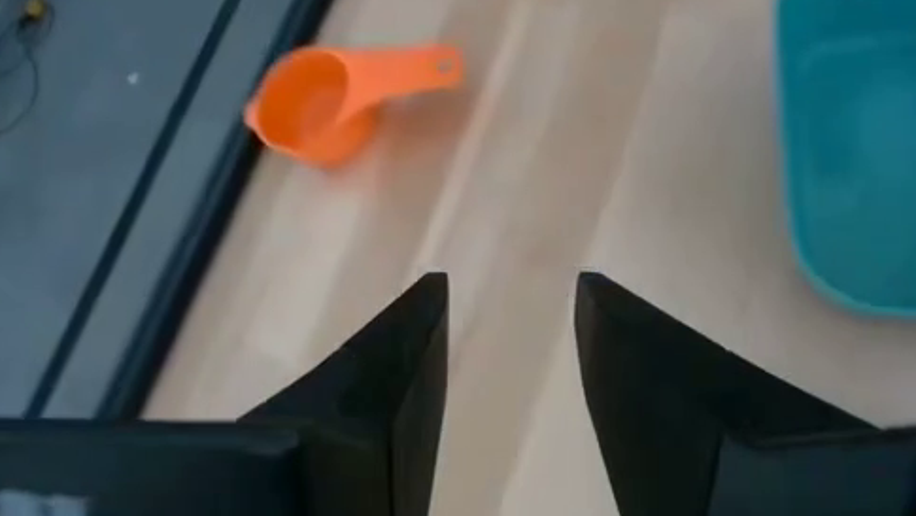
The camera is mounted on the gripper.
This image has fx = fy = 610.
Tell me whether the jaws would still fall short of the orange plastic measuring cup once pushed 23 inches along their axis. Yes or no? -> No
Quick one: lateral offset from the jaws to the orange plastic measuring cup? Round it. -> Roughly 4 inches left.
